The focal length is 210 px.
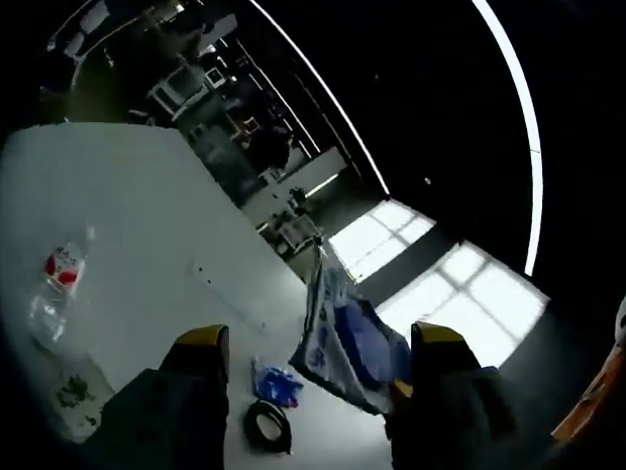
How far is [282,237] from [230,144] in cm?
252.3

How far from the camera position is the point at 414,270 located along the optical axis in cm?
285.4

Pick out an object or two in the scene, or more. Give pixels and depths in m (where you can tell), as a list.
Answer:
- thin white strip (228,296): 0.480 m
- desk (142,246): 0.301 m
- clear water bottle (54,291)
- blue pack (277,382): 0.378 m
- cable (267,425)

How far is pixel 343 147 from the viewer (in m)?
5.256

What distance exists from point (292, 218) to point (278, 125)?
148.1 cm

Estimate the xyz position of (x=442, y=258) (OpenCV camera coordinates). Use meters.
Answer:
(1.888, 0.344, 2.691)

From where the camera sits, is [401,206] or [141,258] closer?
[141,258]

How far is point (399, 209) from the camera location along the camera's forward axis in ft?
13.955

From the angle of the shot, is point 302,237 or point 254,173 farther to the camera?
point 302,237

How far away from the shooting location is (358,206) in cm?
517.6

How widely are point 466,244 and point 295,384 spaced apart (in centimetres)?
327.6

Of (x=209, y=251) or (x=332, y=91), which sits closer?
(x=209, y=251)

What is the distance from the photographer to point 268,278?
31.11 inches

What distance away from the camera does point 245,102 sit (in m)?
2.640

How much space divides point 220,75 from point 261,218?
2.358 meters

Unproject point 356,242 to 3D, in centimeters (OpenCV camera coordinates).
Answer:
(87.0, 14.0, 417.9)

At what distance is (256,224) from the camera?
3195mm

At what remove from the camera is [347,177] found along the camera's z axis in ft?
19.122
